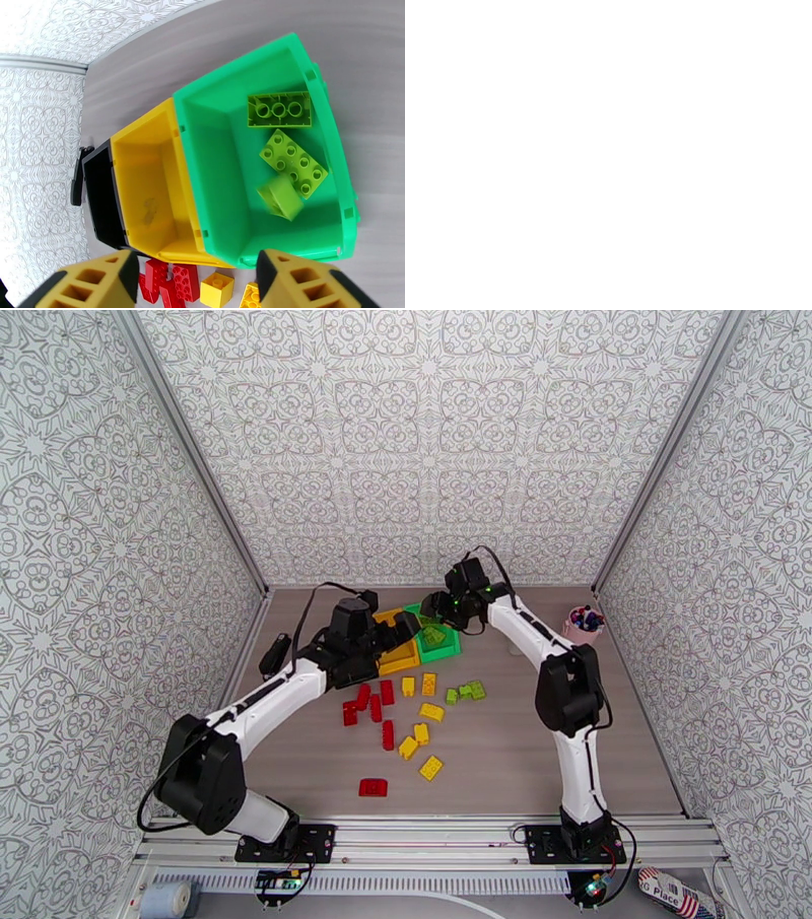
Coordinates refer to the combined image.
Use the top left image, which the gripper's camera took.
<question>Which direction, left or right, aligns the end effector with the smallest near (x=281, y=198)?</question>
<answer>right</answer>
<question>What's the forward offset of the smallest near (x=281, y=198) from the fingertips along the tool axis? Give it in cm. Number only.</question>
<answer>7.0</answer>
